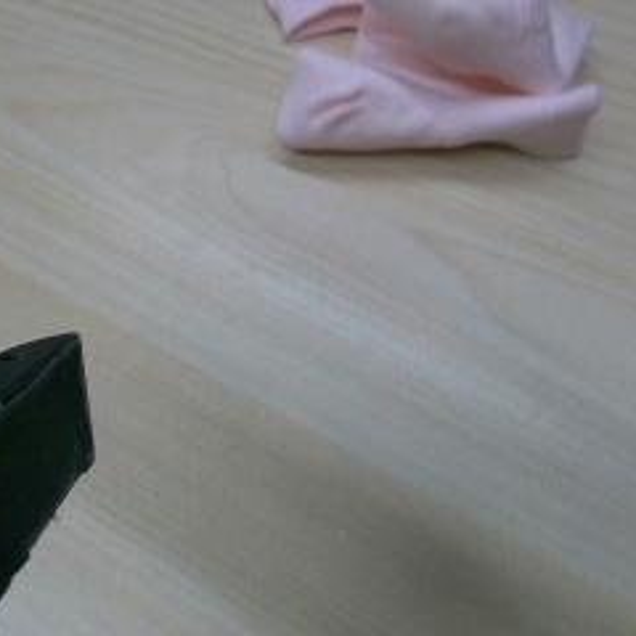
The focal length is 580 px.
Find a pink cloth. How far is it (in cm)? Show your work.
Position in the image: (457, 75)
Endpoints: (291, 71), (572, 80)
Apparent span = √((572 − 291)² + (80 − 71)²) = 281 px
Real span ≈ 9.0 cm
Distance = focal length × real span ÷ apparent span = 580 × 9.0 ÷ 281 = 18.6 cm
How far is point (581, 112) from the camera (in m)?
0.175
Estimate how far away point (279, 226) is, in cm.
18.3
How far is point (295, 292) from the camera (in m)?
0.173
